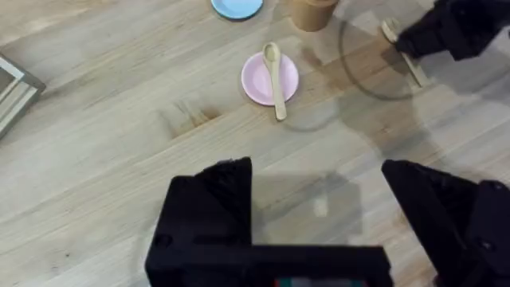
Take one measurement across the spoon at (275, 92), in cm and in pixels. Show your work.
Real span ~ 11.1 cm
Edge pixels: (270, 43), (279, 121)
Span in pixels = sqrt((279 - 270)**2 + (121 - 43)**2) = 79 px
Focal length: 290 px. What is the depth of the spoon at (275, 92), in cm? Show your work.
Distance from the camera = focal length * real span / span in pixels = 290 * 11.1 / 79 = 40.7 cm
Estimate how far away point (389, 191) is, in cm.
39.0
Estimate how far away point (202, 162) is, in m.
0.389
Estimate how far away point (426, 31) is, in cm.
32.3
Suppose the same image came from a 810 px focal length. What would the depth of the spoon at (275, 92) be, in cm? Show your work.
Distance from the camera = focal length * real span / span in pixels = 810 * 11.1 / 79 = 113.8 cm
